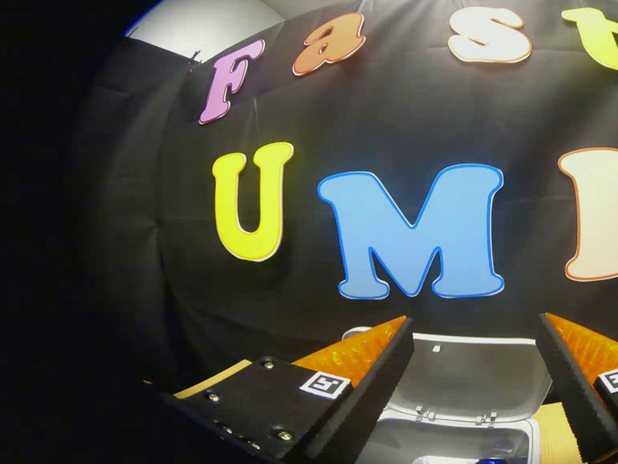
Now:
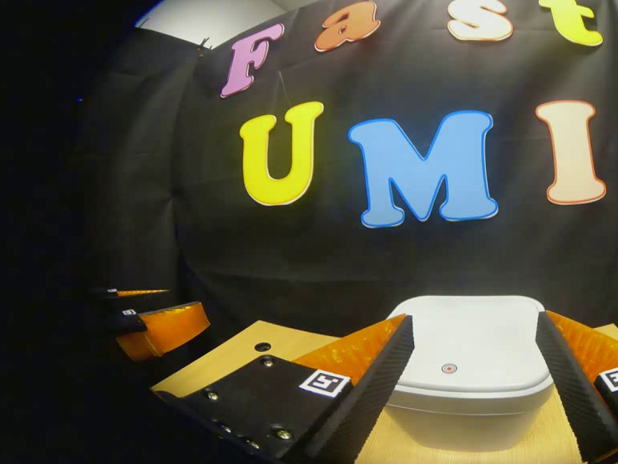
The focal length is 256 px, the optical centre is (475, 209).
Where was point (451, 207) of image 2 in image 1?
[446, 283]
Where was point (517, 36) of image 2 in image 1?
[537, 58]
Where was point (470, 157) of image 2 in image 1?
[472, 225]
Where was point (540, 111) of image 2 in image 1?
[564, 162]
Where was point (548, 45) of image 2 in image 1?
[574, 70]
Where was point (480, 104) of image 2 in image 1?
[489, 151]
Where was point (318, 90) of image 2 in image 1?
[290, 127]
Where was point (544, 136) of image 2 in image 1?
[567, 196]
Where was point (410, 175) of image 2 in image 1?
[395, 245]
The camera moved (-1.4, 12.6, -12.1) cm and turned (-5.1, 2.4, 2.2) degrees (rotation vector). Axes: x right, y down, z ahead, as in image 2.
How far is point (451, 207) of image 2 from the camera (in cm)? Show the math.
Same point in image 1: (446, 283)
Lens distortion: too large to triangulate
Depth ≈ 58.3 cm
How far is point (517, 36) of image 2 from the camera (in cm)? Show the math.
Same point in image 1: (537, 58)
Lens distortion: too large to triangulate
Depth ≈ 54.7 cm
